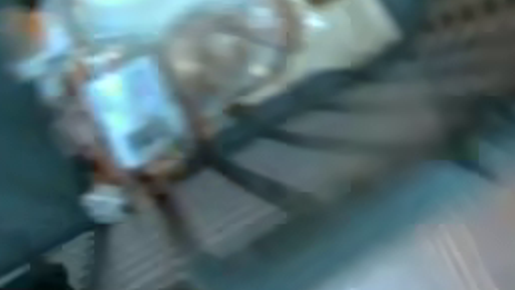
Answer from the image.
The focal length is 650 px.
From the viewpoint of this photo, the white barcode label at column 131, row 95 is 37.2 cm away.
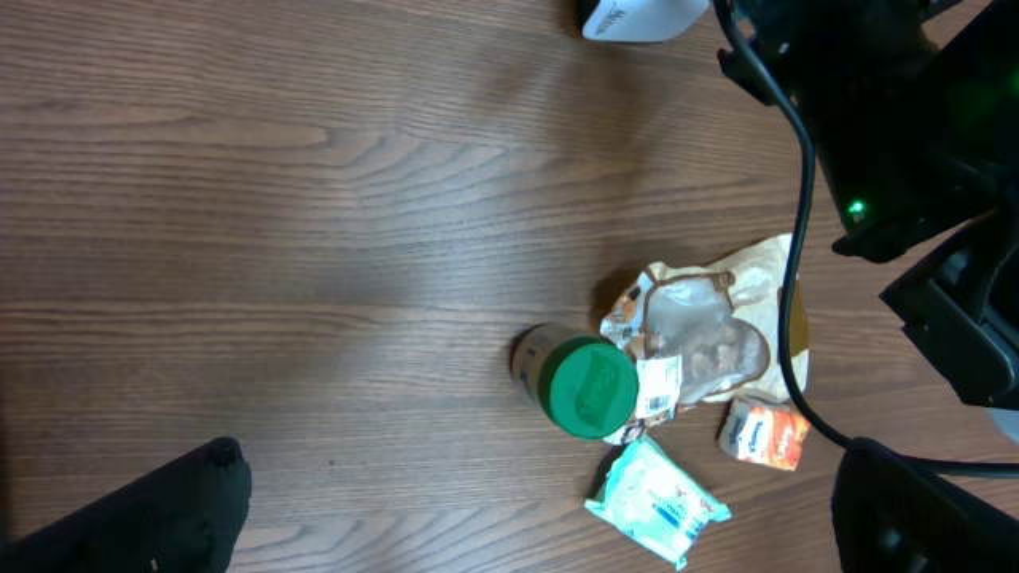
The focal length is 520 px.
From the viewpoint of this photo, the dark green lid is 33.8 cm away.
